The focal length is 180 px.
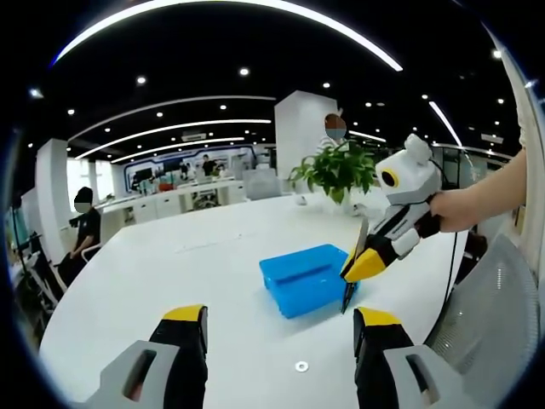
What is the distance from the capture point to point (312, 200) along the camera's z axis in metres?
1.107

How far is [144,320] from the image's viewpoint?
219 millimetres

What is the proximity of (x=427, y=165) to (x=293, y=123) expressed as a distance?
3318 mm

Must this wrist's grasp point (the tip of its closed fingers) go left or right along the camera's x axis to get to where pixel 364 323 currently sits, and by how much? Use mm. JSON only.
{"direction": "right", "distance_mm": 44}

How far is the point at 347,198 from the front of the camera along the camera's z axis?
748mm

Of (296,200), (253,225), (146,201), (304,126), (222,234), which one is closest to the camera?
(222,234)

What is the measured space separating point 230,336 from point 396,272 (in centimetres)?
36.2

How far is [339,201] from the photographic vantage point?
2.347 ft

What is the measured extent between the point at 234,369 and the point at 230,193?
265.1cm

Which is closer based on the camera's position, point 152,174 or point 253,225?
point 253,225

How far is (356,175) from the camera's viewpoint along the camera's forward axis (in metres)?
0.666

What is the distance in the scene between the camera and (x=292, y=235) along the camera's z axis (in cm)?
59.6

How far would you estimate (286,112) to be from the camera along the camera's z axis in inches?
120.92

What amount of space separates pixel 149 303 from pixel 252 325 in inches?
8.97

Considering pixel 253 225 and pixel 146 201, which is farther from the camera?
pixel 146 201

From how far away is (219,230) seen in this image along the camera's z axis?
0.679 metres

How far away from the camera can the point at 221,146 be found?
4682 mm

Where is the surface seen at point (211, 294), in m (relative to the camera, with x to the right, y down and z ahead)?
(-0.142, 0.146, 0.318)

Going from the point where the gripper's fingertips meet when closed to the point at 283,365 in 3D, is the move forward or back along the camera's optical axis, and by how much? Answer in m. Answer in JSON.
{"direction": "forward", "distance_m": 0.060}

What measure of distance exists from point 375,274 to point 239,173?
334.5cm

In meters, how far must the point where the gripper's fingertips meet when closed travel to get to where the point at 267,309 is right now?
0.191

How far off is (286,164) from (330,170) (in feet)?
9.546

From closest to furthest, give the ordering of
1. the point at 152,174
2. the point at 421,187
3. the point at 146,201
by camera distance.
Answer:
the point at 421,187 < the point at 146,201 < the point at 152,174

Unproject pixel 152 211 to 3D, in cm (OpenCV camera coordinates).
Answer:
(-186.9, -13.8, 209.9)

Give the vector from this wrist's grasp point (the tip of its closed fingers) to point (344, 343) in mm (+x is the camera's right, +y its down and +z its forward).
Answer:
(83, 113, 82)

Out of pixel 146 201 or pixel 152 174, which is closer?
pixel 146 201

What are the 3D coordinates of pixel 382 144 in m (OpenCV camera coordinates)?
(2.776, -2.127, 4.085)
